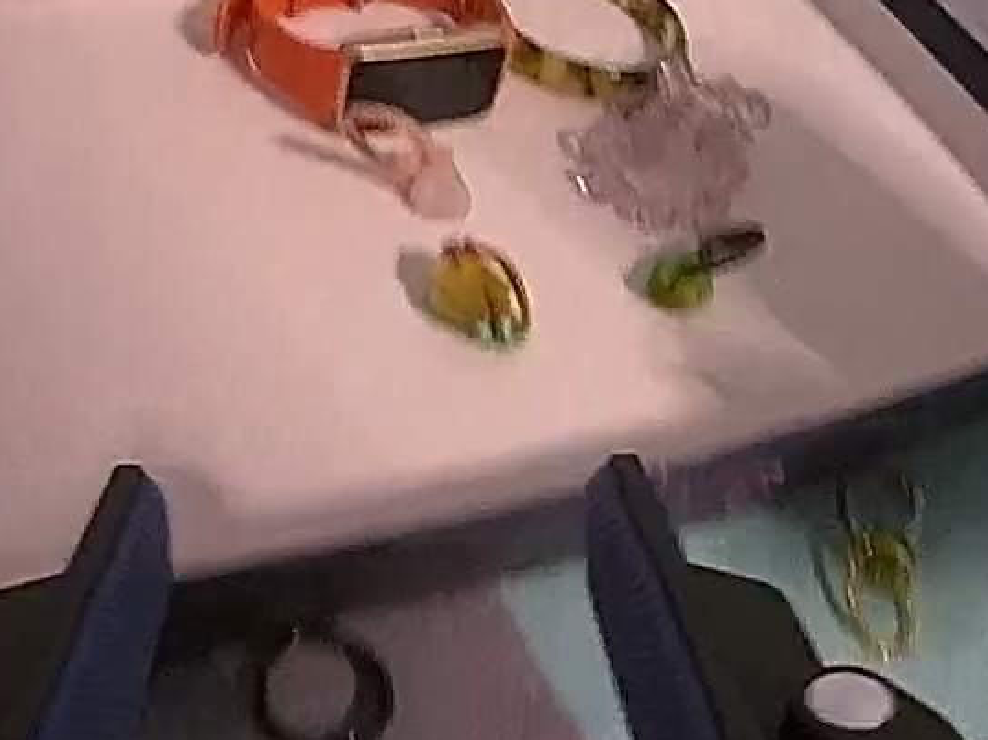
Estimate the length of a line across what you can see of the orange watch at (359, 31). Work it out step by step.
Actual size ≈ 7.3 cm
Edge pixels: (213, 34), (511, 28)
Apparent size = √((511 − 213)² + (34 − 28)²) = 298 px
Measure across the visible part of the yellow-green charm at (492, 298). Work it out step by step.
Actual size ≈ 2.4 cm
Edge pixels: (428, 266), (529, 317)
Apparent size = √((529 − 428)² + (317 − 266)²) = 113 px
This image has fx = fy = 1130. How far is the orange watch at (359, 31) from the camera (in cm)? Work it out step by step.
Depth = focal length × actual size ÷ apparent size = 1130 × 7.3 ÷ 298 = 27.7 cm
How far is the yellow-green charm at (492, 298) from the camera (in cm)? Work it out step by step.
Depth = focal length × actual size ÷ apparent size = 1130 × 2.4 ÷ 113 = 24.0 cm
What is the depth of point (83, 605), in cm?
9.3
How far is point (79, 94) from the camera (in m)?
0.260
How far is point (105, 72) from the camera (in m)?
0.267
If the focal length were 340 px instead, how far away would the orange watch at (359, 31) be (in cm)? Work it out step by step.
Depth = focal length × actual size ÷ apparent size = 340 × 7.3 ÷ 298 = 8.3 cm
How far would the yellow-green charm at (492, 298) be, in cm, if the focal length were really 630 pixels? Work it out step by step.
Depth = focal length × actual size ÷ apparent size = 630 × 2.4 ÷ 113 = 13.4 cm
